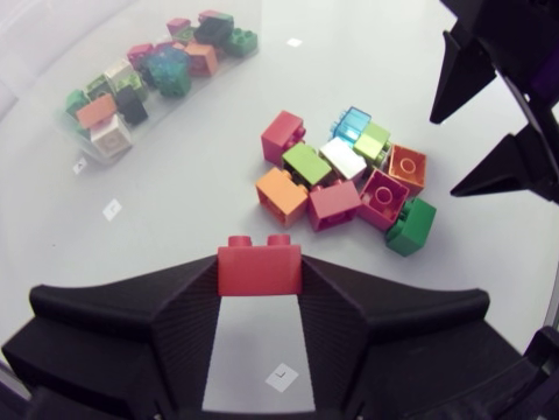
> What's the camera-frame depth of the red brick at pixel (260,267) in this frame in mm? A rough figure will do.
100 mm.
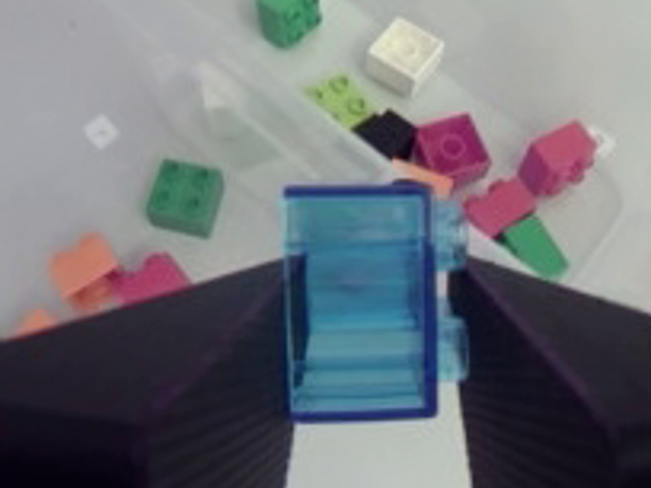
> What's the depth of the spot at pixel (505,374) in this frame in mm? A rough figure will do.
75 mm.
